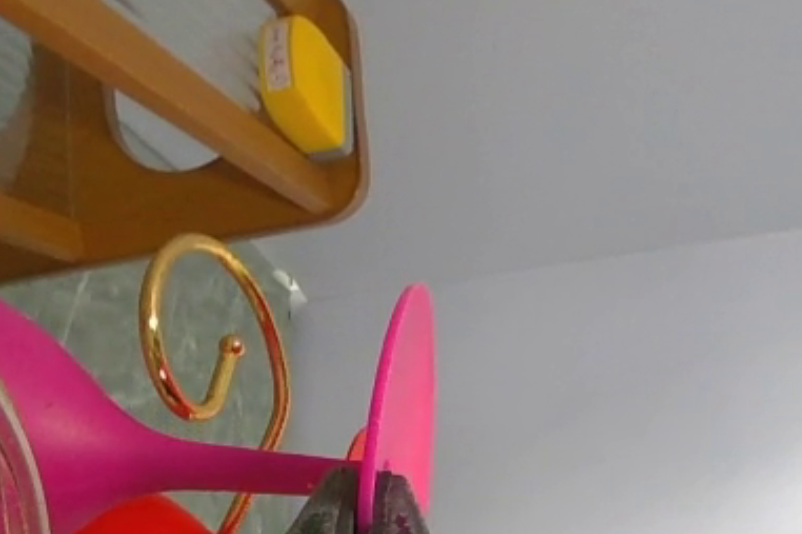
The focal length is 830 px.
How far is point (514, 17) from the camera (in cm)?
62.6
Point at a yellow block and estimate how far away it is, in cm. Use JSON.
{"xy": [304, 74], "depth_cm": 31.9}
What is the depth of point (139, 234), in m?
0.400
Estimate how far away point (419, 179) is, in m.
0.829
